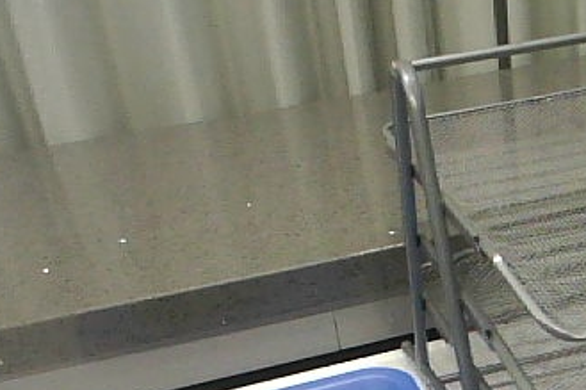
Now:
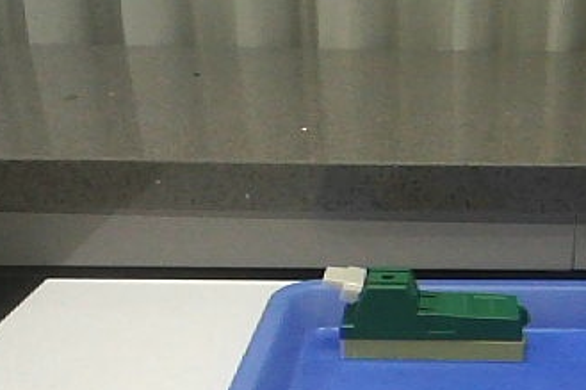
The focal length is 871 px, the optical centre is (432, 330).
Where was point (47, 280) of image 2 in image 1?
out of view
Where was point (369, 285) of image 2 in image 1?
out of view
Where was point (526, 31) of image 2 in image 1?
[256, 89]
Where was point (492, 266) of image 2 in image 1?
[265, 365]
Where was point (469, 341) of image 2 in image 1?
out of view
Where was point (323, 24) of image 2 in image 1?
[46, 120]
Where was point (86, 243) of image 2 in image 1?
out of view
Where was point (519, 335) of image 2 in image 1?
out of view
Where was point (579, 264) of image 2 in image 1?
[345, 344]
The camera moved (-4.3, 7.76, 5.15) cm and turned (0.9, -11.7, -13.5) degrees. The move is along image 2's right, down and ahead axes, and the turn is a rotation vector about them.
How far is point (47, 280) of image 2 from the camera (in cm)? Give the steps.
Same point in image 1: out of view, so can't triangulate
Depth by eye ~ 69.4 cm
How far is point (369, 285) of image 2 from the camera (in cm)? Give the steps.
Same point in image 1: out of view, so can't triangulate
Depth by eye ~ 55.4 cm
